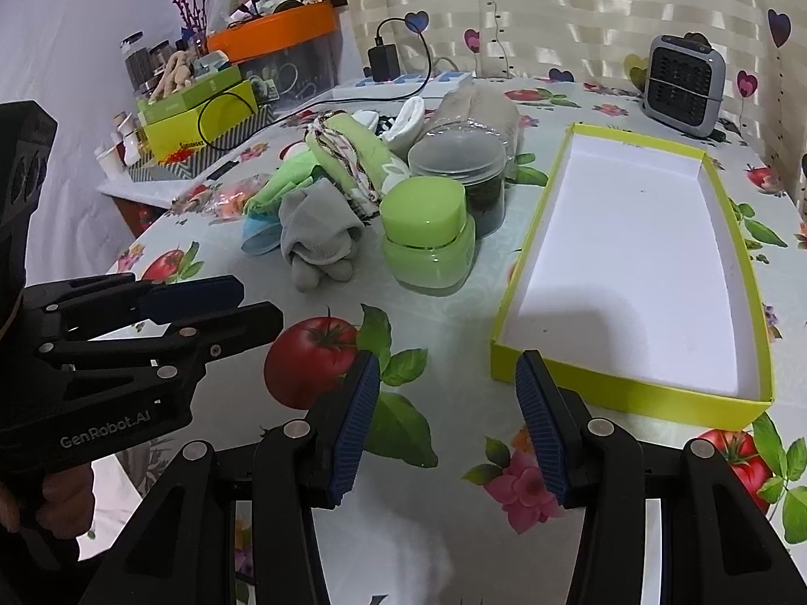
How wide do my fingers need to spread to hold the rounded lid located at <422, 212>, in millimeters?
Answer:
Best guess: 49 millimeters.
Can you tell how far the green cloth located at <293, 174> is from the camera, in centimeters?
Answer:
27.4 centimeters from the camera.
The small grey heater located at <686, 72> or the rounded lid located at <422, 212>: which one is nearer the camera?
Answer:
It looks like the rounded lid is nearer.
